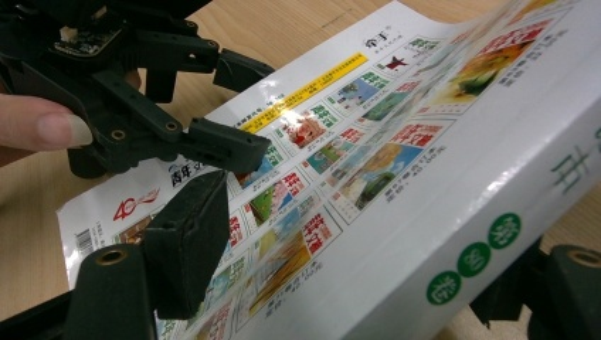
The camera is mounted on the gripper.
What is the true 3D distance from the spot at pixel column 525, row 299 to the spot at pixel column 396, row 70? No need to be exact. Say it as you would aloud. Five inches.
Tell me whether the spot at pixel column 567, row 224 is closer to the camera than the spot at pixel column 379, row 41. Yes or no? Yes.
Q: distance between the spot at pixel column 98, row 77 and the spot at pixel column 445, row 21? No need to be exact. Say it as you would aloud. Eight inches.
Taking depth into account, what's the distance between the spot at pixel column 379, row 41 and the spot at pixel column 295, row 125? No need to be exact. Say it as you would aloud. Three inches.
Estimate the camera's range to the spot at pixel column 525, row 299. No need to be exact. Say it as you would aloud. Three inches.
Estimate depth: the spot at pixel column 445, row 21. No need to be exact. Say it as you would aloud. Eight inches.
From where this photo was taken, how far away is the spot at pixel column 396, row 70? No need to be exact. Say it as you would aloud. Seven inches.
